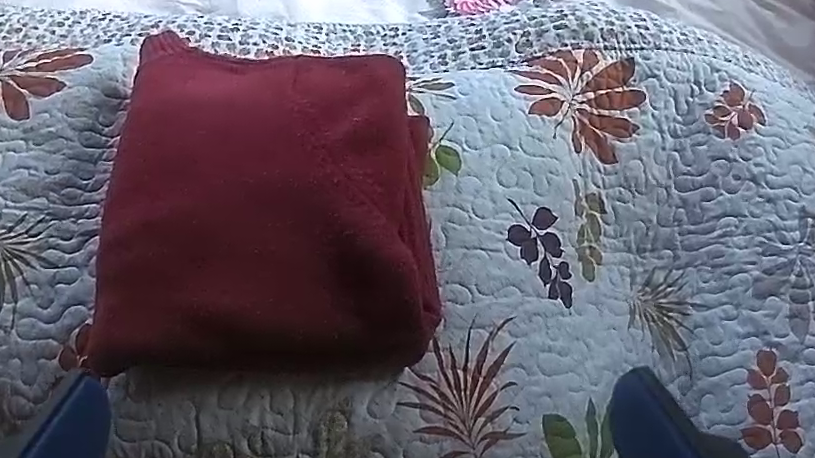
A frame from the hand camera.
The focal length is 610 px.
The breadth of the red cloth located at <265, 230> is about 24.5 cm.
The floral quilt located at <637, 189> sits 57.2 cm from the camera.
